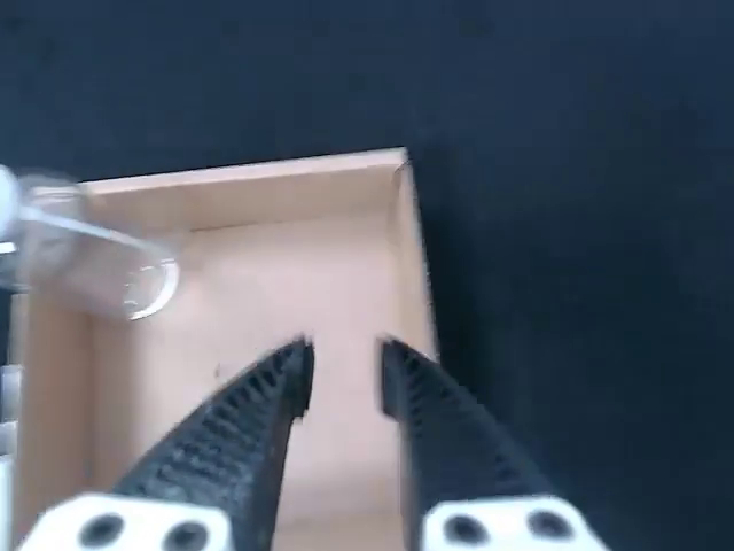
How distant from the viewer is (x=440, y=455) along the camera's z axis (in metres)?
0.092

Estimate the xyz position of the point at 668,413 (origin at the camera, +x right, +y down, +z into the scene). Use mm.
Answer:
(136, 64, 231)

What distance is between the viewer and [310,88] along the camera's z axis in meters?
0.257

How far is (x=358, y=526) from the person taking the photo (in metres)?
0.222

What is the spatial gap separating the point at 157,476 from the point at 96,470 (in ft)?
0.583

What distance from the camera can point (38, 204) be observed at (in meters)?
0.162

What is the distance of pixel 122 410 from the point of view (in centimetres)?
23.2

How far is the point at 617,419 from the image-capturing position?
0.758 feet

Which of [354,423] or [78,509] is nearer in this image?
[78,509]

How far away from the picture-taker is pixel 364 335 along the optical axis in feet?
0.764

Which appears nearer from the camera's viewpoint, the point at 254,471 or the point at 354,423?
the point at 254,471

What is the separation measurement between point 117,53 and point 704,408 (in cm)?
32.3

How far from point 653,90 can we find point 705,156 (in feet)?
0.133

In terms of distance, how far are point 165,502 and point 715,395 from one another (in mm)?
244

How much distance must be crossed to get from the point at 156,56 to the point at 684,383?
0.960ft

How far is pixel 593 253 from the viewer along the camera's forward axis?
24.2cm

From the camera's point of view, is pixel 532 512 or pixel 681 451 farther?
pixel 681 451

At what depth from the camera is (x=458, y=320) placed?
238 mm

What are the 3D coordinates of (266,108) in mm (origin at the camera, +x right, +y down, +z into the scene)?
(-45, -79, 255)

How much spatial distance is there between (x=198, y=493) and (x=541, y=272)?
19.8 cm

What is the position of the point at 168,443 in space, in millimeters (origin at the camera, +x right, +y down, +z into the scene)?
(-32, 29, 88)
